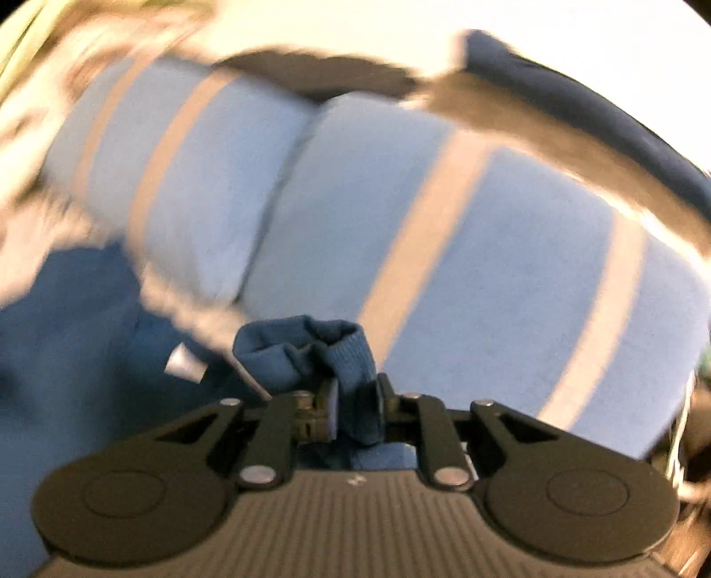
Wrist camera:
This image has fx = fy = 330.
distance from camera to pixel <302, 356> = 13 centimetres
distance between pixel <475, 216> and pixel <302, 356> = 25 centimetres
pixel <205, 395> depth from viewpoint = 30 centimetres
